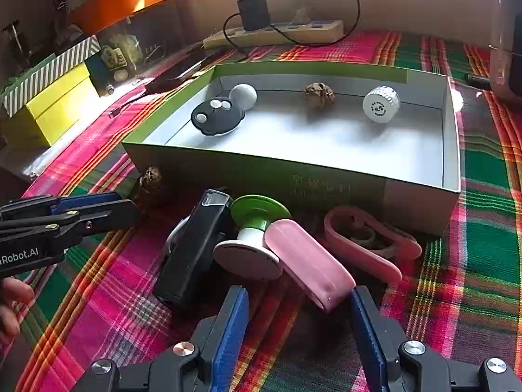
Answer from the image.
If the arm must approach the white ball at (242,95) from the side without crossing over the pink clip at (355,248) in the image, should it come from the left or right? left
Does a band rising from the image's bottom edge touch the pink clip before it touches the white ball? yes
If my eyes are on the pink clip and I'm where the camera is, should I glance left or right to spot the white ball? left
